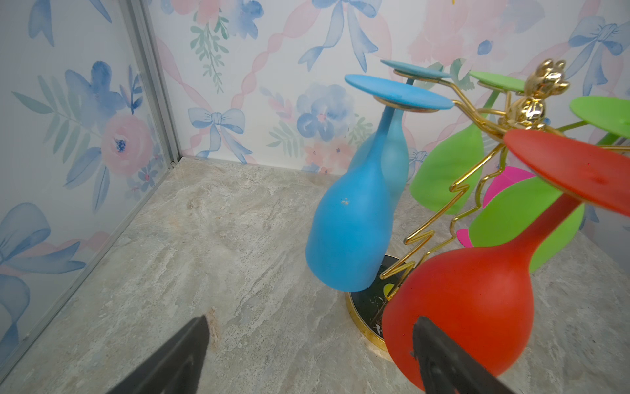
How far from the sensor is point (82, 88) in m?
0.358

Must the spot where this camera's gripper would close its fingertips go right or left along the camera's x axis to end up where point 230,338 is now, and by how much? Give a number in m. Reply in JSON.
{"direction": "left", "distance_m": 0.109}

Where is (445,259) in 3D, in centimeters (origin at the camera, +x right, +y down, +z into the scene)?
(9.6, 3.8, 15.5)

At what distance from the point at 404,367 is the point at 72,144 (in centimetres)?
52.8

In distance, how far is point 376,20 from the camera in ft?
1.503

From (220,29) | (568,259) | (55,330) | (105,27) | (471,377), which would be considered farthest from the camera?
(568,259)

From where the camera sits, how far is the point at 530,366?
1.096ft

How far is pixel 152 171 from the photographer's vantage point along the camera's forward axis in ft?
1.823

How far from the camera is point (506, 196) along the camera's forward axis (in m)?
0.279

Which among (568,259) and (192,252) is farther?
(568,259)

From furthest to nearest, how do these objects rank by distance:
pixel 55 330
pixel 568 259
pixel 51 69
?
pixel 568 259
pixel 51 69
pixel 55 330

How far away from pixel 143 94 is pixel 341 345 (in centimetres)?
61.8

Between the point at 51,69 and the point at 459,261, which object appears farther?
the point at 51,69

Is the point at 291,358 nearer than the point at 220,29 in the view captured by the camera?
Yes

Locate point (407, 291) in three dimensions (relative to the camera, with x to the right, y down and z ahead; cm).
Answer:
(7.7, 6.6, 17.5)

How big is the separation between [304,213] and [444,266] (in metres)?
0.368

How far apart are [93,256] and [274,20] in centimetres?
55.4

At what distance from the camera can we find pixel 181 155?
0.626 metres

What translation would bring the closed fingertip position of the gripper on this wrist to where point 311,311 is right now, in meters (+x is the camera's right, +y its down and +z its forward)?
(0.003, 0.109, 0.252)

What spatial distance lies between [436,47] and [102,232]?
77.6cm

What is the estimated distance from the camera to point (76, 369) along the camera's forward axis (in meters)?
0.258

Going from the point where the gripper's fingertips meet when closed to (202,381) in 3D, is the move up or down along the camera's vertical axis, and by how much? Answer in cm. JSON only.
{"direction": "down", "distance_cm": 15.1}

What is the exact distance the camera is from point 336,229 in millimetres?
193

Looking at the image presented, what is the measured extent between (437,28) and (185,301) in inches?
26.62

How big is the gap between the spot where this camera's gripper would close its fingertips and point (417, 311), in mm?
104

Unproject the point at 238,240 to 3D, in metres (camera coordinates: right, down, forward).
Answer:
(-0.136, 0.069, 0.422)

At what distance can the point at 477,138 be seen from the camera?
0.966ft
